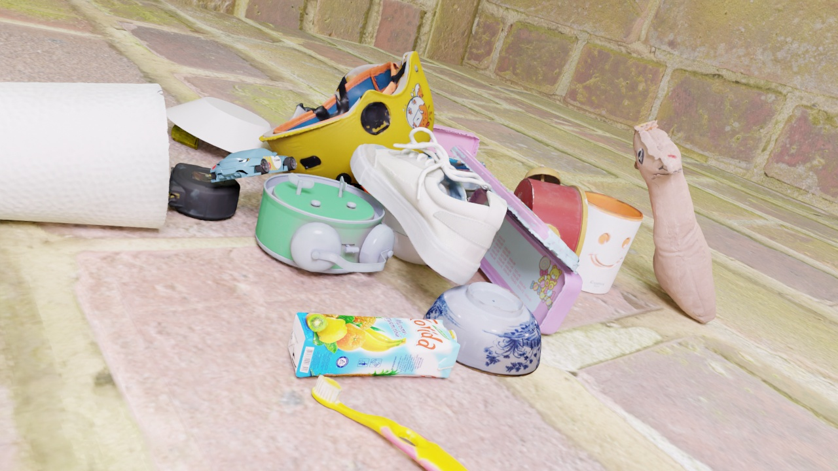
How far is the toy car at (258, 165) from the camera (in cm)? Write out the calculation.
Endpoints: (210, 172), (294, 159)
True size ≈ 8.9 cm
Size in pixels = √((294 − 210)² + (172 − 159)²) = 85 px
Focal length ≈ 600 px
Depth = focal length × true size ÷ size in pixels = 600 × 8.9 ÷ 85 = 62.8 cm
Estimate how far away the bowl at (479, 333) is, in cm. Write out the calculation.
Endpoints: (425, 317), (535, 318)
True size ≈ 9.9 cm
Size in pixels = √((535 − 425)² + (318 − 317)²) = 110 px
Depth = focal length × true size ÷ size in pixels = 600 × 9.9 ÷ 110 = 54.0 cm
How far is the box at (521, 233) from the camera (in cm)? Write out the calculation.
Endpoints: (452, 155), (581, 286)
True size ≈ 19.5 cm
Size in pixels = √((581 − 452)² + (286 − 155)²) = 184 px
Depth = focal length × true size ÷ size in pixels = 600 × 19.5 ÷ 184 = 63.6 cm
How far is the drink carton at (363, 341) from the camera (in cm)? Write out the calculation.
Endpoints: (288, 344), (460, 345)
True size ≈ 13.0 cm
Size in pixels = √((460 − 288)² + (345 − 344)²) = 172 px
Depth = focal length × true size ÷ size in pixels = 600 × 13.0 ÷ 172 = 45.3 cm
